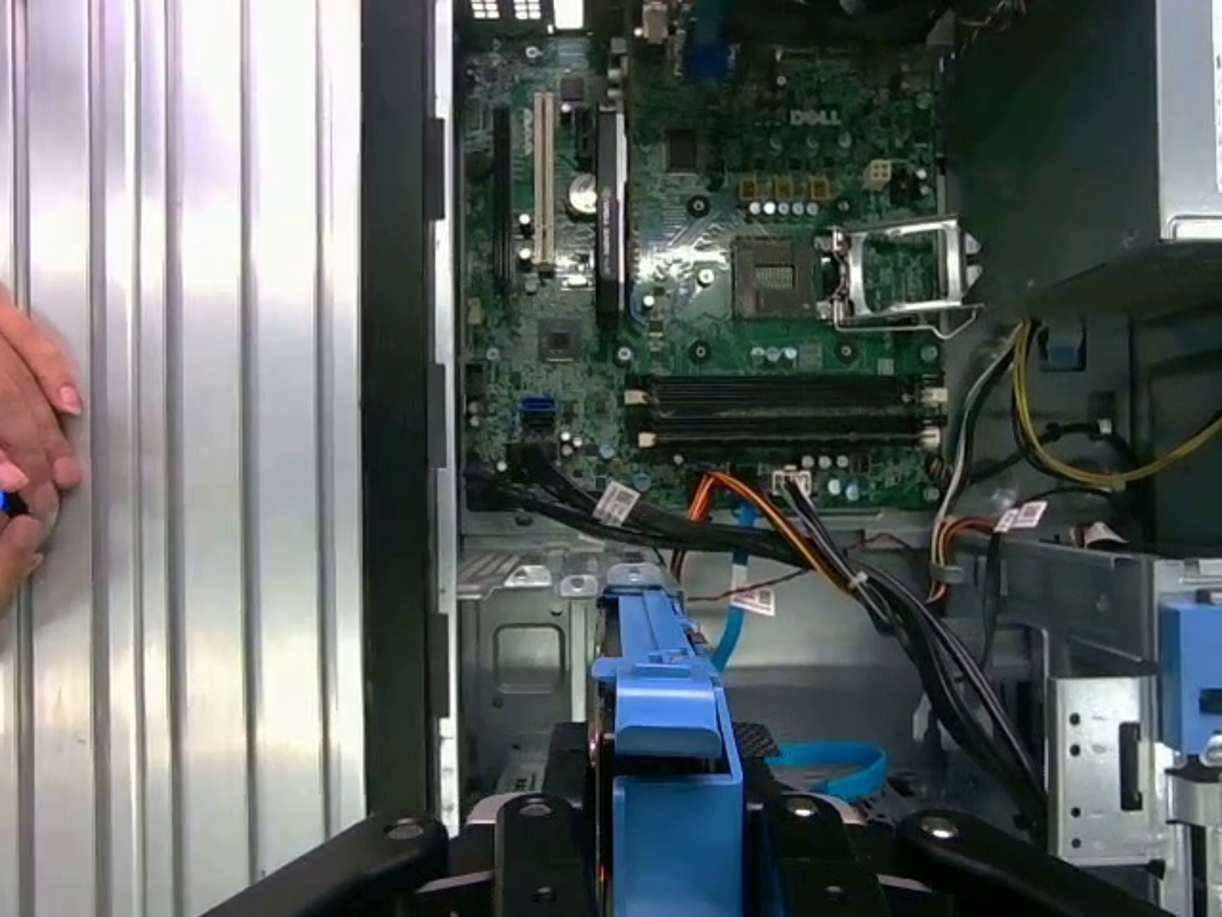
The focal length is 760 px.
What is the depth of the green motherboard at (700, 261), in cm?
39.0
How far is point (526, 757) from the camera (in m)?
0.39
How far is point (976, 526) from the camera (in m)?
0.36
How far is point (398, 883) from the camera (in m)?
0.10
